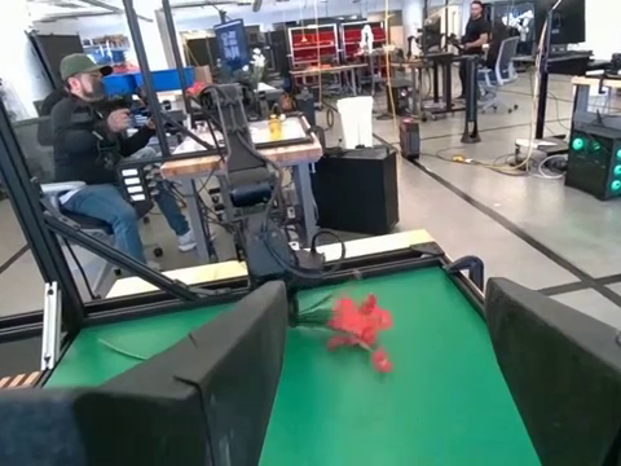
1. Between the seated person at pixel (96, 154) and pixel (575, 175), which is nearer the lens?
That's the seated person at pixel (96, 154).
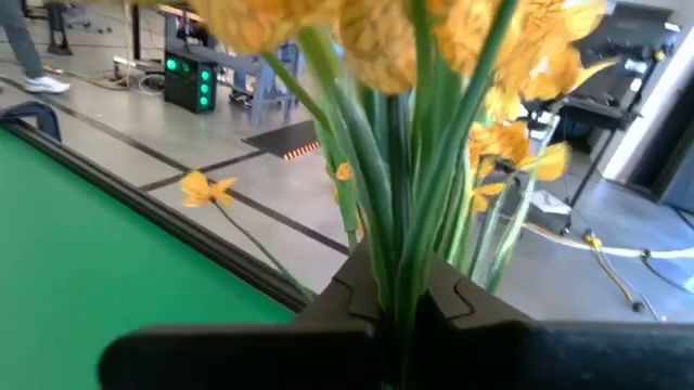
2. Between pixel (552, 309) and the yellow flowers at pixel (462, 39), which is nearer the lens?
That's the yellow flowers at pixel (462, 39).
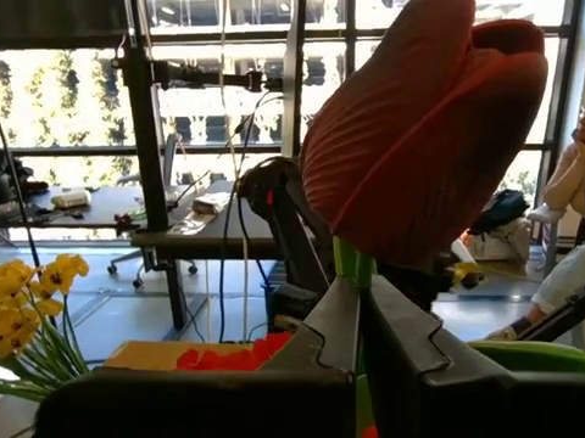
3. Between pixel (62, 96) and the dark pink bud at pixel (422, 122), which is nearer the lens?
That's the dark pink bud at pixel (422, 122).
